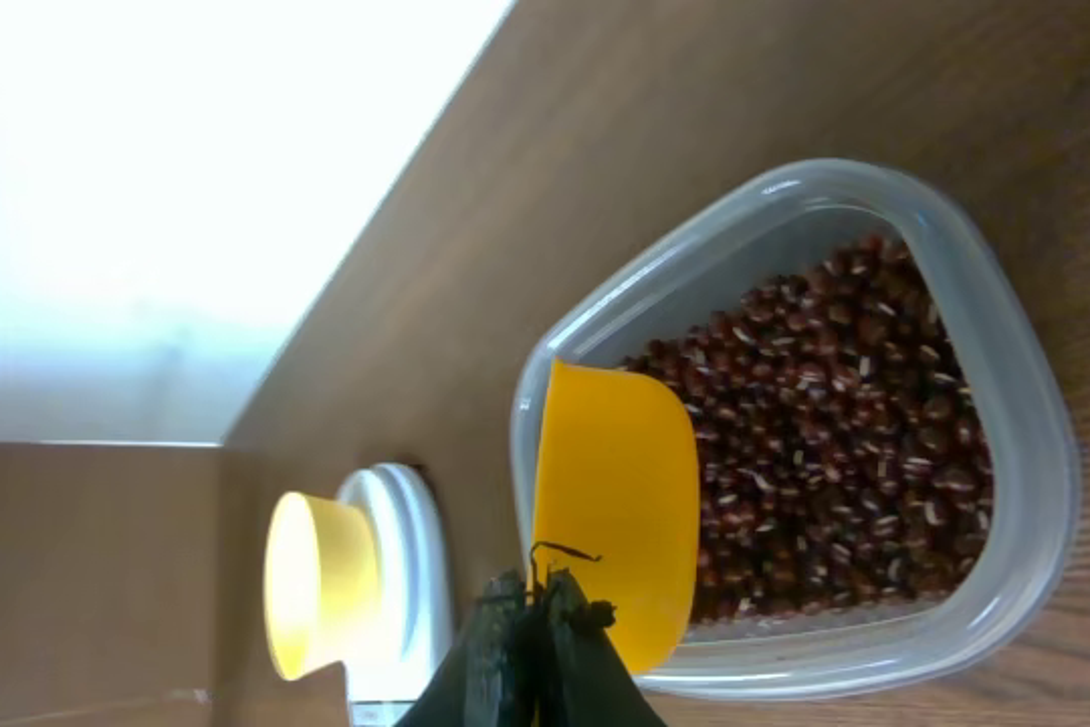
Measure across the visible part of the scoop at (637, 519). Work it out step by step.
Actual size ≈ 3.1 cm
Edge pixels: (536, 513), (697, 523)
Apparent size = √((697 - 536)² + (523 - 513)²) = 161 px
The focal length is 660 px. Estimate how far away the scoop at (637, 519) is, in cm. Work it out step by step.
Depth = focal length × actual size / apparent size = 660 × 3.1 / 161 = 12.7 cm
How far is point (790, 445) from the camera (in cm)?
18.8
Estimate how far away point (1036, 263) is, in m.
0.18
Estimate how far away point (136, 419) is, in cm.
102.6
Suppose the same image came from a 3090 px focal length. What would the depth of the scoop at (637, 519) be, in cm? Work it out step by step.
Depth = focal length × actual size / apparent size = 3090 × 3.1 / 161 = 59.5 cm
